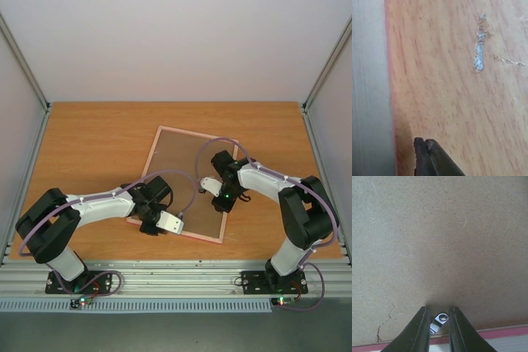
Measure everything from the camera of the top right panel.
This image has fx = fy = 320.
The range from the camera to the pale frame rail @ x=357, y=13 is 9.7 cm.
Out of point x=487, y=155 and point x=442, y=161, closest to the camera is point x=442, y=161.
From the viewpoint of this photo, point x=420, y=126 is 11.2 cm away.
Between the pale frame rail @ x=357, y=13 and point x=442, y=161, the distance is 5.0 cm.
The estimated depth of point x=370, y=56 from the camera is 10.0 cm.
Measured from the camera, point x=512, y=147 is 11.7 cm away.
